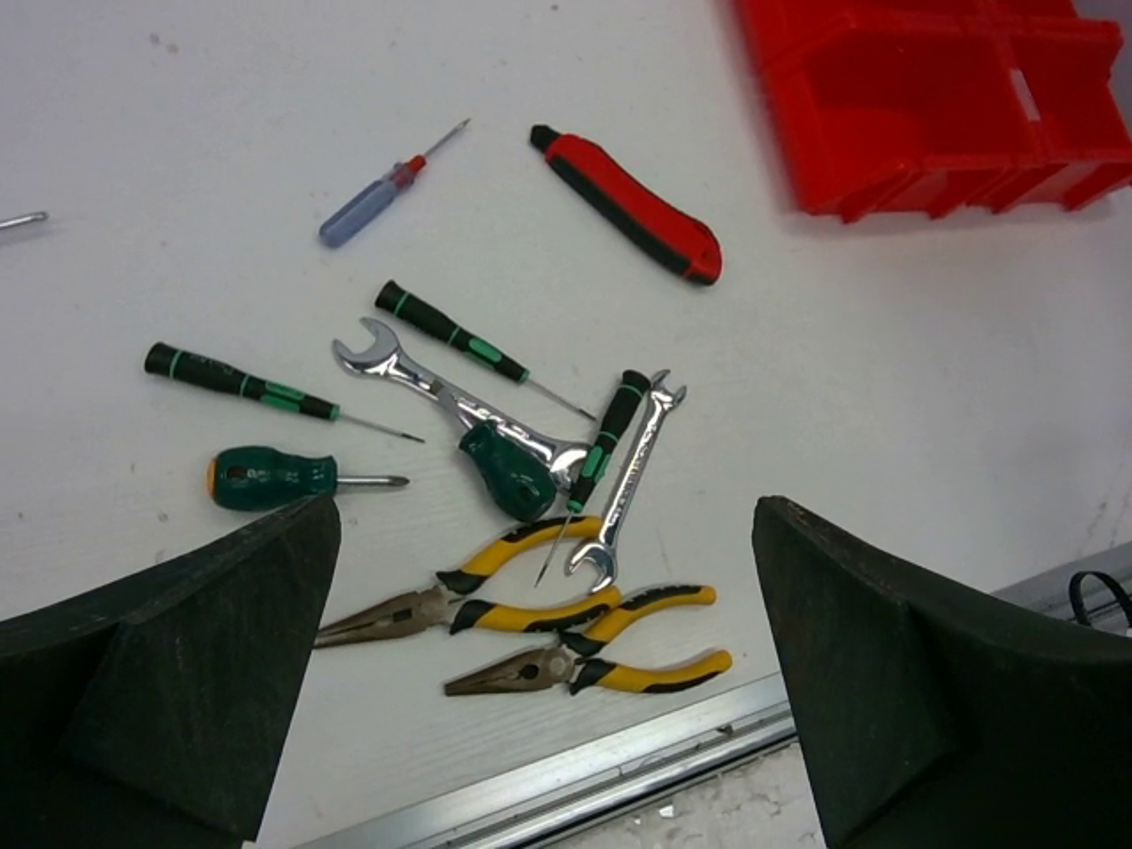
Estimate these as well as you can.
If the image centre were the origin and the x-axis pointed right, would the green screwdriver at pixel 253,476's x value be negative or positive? Negative
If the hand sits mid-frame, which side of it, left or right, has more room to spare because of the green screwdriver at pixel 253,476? Right
